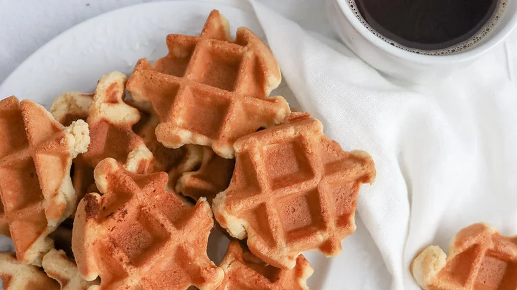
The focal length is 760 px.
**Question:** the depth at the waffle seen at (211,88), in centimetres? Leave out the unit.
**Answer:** 41.7

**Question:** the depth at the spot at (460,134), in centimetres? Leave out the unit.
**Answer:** 46.3

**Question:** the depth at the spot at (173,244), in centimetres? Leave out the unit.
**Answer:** 38.4

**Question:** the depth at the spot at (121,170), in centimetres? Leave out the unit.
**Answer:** 39.0

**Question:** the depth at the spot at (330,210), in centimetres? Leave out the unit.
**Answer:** 40.4

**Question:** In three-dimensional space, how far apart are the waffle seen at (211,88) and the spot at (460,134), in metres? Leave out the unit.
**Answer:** 0.157

